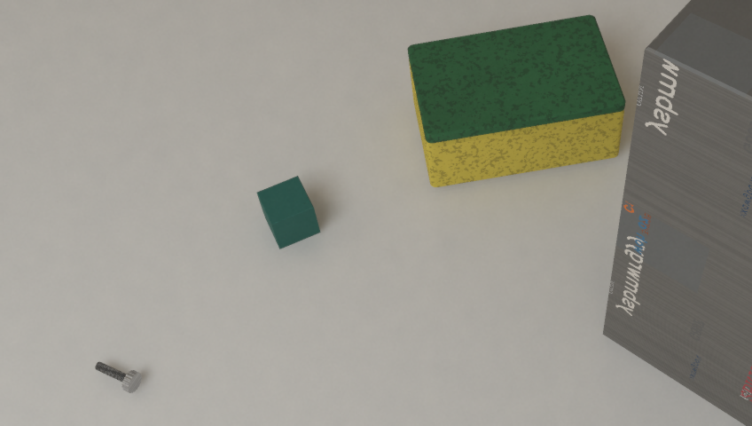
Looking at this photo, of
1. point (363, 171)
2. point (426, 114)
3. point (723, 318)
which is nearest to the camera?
point (723, 318)

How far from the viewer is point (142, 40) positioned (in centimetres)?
58.4

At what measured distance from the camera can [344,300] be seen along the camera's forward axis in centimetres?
47.0

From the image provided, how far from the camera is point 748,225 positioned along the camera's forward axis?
0.33 metres

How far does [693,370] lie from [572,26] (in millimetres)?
178

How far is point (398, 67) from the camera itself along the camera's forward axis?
55.0cm

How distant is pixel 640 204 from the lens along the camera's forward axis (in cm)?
36.0

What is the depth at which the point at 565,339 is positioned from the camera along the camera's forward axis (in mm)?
447

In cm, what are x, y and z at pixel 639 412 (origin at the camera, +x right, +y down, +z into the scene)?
(10.8, 8.2, 42.4)

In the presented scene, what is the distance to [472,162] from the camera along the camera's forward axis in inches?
19.19

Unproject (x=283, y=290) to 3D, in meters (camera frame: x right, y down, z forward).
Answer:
(-0.043, 0.036, 0.477)

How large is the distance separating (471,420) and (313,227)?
0.394ft

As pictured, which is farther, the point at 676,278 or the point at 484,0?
the point at 484,0

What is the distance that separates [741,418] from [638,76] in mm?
191

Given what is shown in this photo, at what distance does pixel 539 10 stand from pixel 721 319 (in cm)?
24.4

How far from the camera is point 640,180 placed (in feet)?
1.15

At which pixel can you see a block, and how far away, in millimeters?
(288, 212), 476 millimeters

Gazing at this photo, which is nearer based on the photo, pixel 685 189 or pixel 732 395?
pixel 685 189
